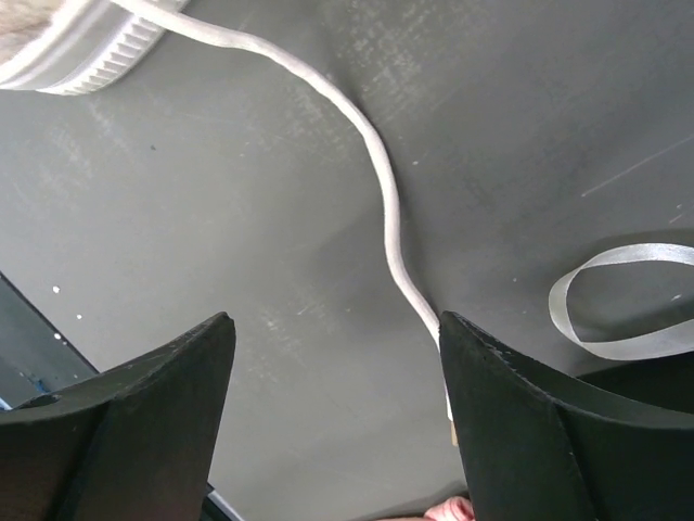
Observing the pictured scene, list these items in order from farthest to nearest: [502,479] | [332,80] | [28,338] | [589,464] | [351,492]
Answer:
[28,338], [351,492], [332,80], [502,479], [589,464]

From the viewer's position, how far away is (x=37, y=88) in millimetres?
156

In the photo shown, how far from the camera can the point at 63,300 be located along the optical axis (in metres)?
0.26

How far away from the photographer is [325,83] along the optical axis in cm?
14.4

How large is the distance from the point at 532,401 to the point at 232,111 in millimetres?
147

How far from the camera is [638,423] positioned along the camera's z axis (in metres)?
0.06

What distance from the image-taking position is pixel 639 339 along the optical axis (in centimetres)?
15.4

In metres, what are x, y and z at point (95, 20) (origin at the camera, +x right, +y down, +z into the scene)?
(-0.077, -0.075, 0.129)

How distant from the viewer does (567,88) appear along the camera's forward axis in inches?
5.06

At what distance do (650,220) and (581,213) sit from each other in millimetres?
21

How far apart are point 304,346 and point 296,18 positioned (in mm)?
142

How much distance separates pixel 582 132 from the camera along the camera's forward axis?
132 millimetres

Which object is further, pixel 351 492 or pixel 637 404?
pixel 351 492

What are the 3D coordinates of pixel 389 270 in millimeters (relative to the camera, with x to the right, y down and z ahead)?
(18, 3, 177)

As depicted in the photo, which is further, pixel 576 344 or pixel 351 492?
pixel 351 492

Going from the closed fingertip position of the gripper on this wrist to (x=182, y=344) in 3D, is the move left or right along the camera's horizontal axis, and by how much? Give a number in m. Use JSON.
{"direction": "left", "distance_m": 0.038}

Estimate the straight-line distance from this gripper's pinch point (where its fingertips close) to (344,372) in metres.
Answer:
0.07

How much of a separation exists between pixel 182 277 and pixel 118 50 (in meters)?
0.11

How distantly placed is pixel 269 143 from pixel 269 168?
1.0cm

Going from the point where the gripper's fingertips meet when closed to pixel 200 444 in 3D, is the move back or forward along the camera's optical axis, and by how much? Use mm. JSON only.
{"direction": "back", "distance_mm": 37}

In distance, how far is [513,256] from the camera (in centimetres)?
15.8

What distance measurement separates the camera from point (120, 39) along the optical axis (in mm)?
149

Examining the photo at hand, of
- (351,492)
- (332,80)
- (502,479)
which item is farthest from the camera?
(351,492)

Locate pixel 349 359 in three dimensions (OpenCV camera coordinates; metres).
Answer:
(0.001, 0.046, 0.207)

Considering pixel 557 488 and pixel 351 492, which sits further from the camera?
pixel 351 492

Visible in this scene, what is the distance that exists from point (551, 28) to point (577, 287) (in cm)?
8.7

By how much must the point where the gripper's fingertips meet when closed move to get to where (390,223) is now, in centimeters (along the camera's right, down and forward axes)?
(2.0, -3.6, 1.3)
